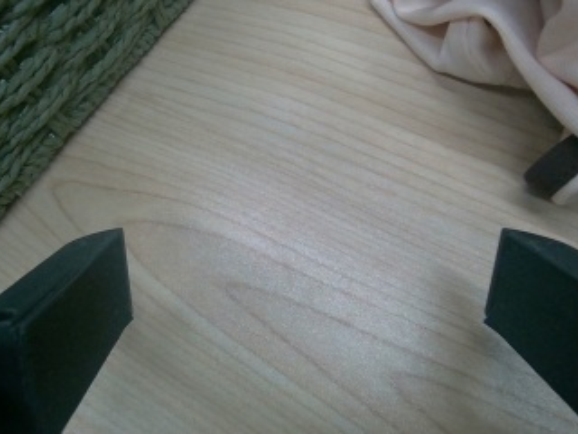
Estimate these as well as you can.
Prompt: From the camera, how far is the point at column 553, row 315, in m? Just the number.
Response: 0.071

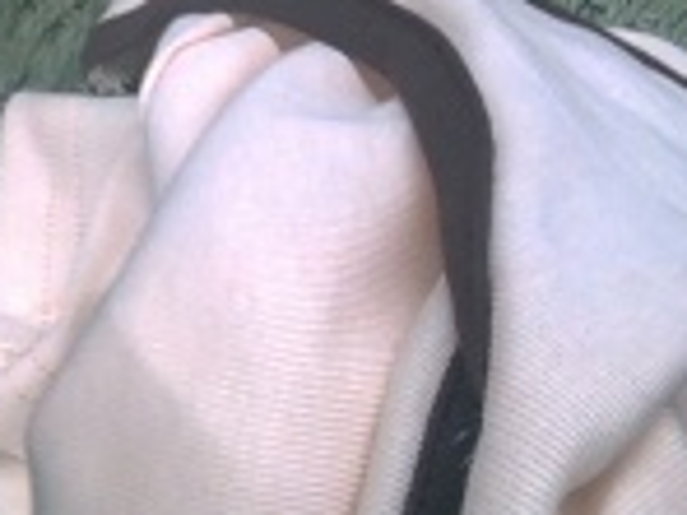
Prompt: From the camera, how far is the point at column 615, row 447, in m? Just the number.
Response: 0.090

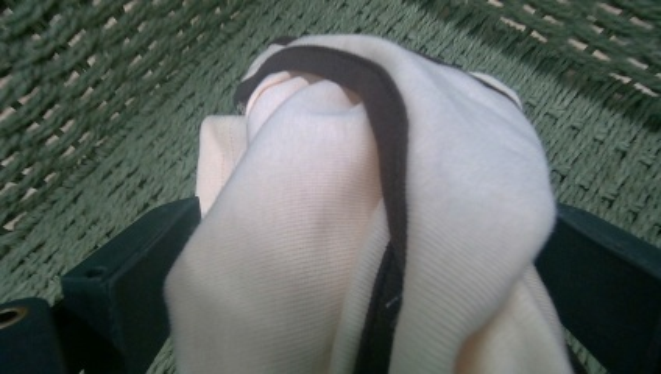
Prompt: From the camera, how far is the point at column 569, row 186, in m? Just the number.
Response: 0.151

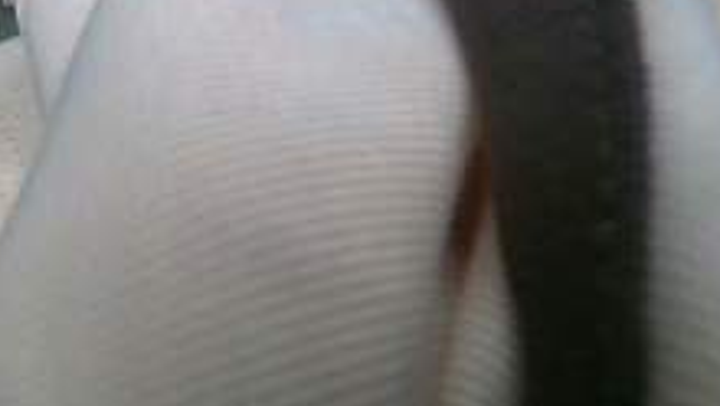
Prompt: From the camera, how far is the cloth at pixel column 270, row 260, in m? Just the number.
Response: 0.054

